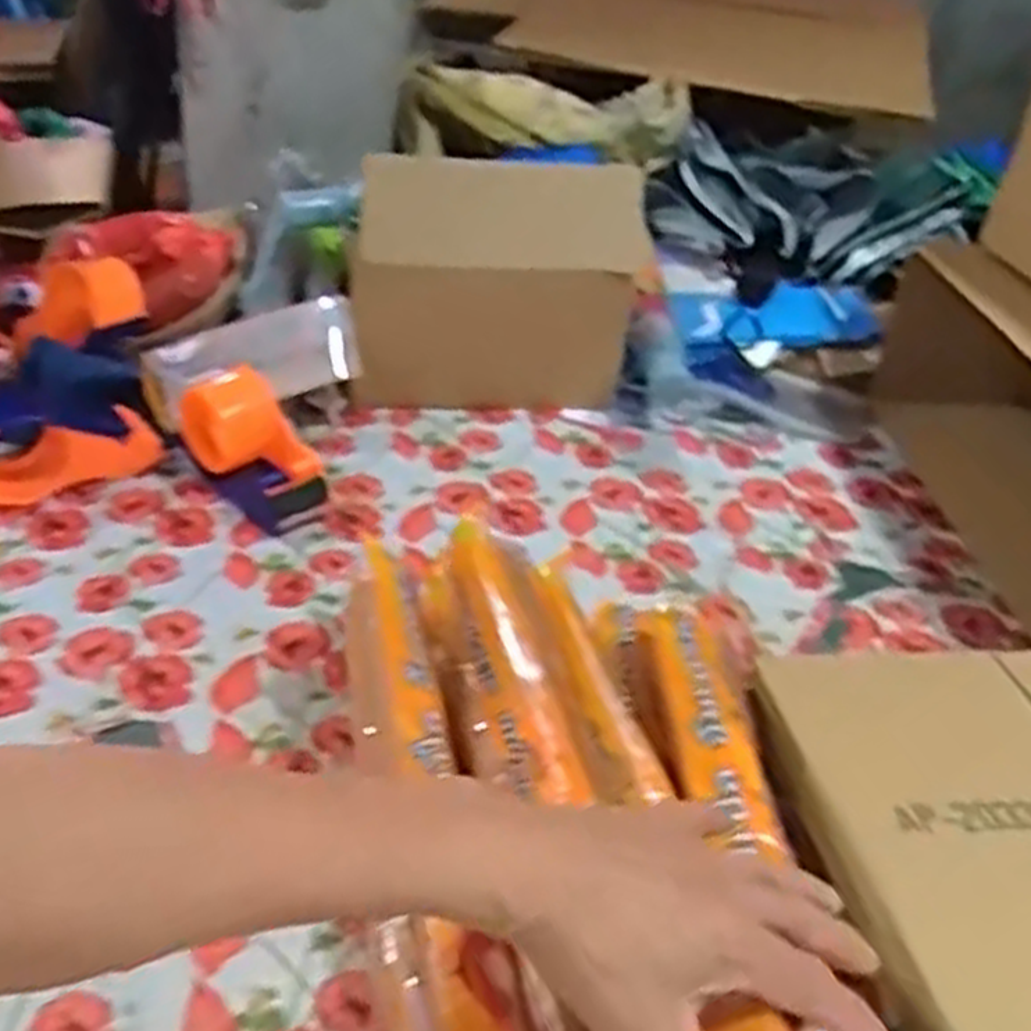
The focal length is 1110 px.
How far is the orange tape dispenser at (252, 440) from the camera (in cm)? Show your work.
Edge pixels: (202, 378), (301, 523)
Real size: about 14.1 cm
Apparent size = sqrt((301 - 202)^2 + (523 - 378)^2) = 176 px
Distance from the camera = focal length * real size / apparent size = 1110 * 14.1 / 176 = 88.9 cm
